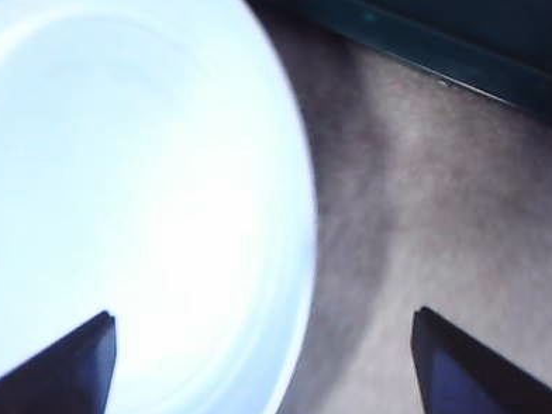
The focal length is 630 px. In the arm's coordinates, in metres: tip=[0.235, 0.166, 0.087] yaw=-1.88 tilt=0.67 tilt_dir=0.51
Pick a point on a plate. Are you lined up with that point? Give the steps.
Plate: at (78, 144)
Spot straight below the gripper: (378, 296)
Gap right in the image ≈ -0.106 m
Gap up in the image ≈ 0.047 m
Image right, in the arm's axes = (cos(yaw), sin(yaw)) = (cos(-1.88), sin(-1.88)) = (-0.304, -0.953)
Image up, in the arm's axes = (-sin(yaw), cos(yaw)) = (0.953, -0.304)
Move = gap right × image right + gap up × image up = -0.106 × (-0.304, -0.953) + 0.047 × (0.953, -0.304) = (0.077, 0.087) m
New position = tip + move = (0.235, 0.166) + (0.077, 0.087) = (0.312, 0.253) m
Length of the move = √(0.077² + 0.087²) = 0.116 m
Lined up (within 0.02 m)? 0.116 ≥ 0.02, so no
